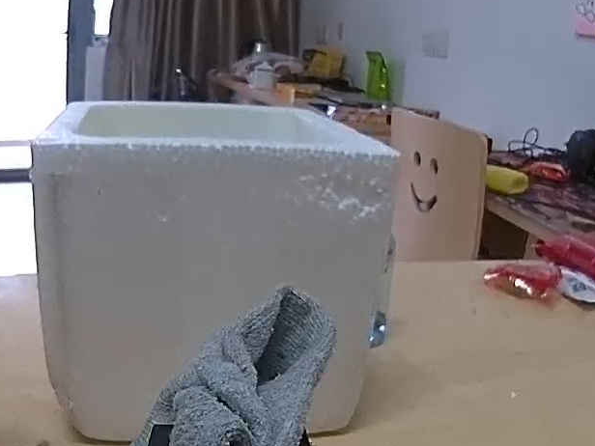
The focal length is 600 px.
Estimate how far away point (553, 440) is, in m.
0.329
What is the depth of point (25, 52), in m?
3.352
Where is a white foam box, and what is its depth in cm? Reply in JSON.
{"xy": [170, 214], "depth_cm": 26.2}
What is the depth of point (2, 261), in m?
2.431
